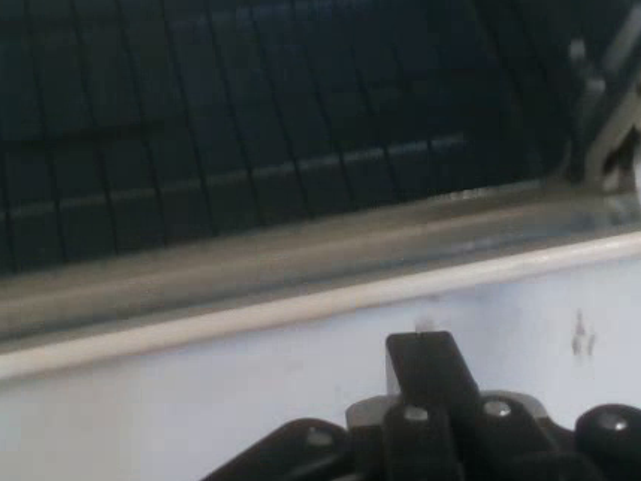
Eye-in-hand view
Is the spot at x=356, y=48 nearer the camera than the spot at x=8, y=459 is?
a. Yes
b. No
b
Which one is more in the foreground, the spot at x=353, y=84 or the spot at x=547, y=438?
a. the spot at x=353, y=84
b. the spot at x=547, y=438
b
From this vantage point, how far off is the spot at x=330, y=229?
a. 444 mm
b. 206 mm
a
The spot at x=183, y=166: more than 900 mm from the lens or not?
a. Yes
b. No
b
Let me know the depth of the spot at x=534, y=263.
a. 111 mm
b. 465 mm
c. 54 mm
d. 227 mm
b
